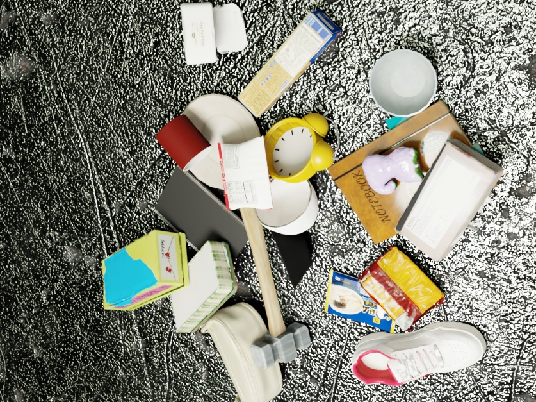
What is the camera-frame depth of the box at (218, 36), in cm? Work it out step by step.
Edges: (183, 34), (246, 34)
Real span across the view ~ 11.4 cm
Span in pixels = 246 - 183 = 63 px
Focal length ~ 590 px
Distance = focal length * real span / span in pixels = 590 * 11.4 / 63 = 106.8 cm
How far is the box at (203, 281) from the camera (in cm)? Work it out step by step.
Edges: (225, 242), (177, 332)
Real span across the view ~ 20.8 cm
Span in pixels = sqrt((225 - 177)**2 + (332 - 242)**2) = 102 px
Distance = focal length * real span / span in pixels = 590 * 20.8 / 102 = 120.3 cm
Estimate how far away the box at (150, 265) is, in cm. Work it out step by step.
Edges: (103, 288), (187, 251)
Real span across the view ~ 19.6 cm
Span in pixels = sqrt((187 - 103)**2 + (288 - 251)**2) = 92 px
Distance = focal length * real span / span in pixels = 590 * 19.6 / 92 = 125.7 cm
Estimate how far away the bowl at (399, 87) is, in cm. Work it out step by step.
Edges: (368, 83), (437, 83)
Real span across the view ~ 10.9 cm
Span in pixels = 437 - 368 = 69 px
Distance = focal length * real span / span in pixels = 590 * 10.9 / 69 = 93.2 cm
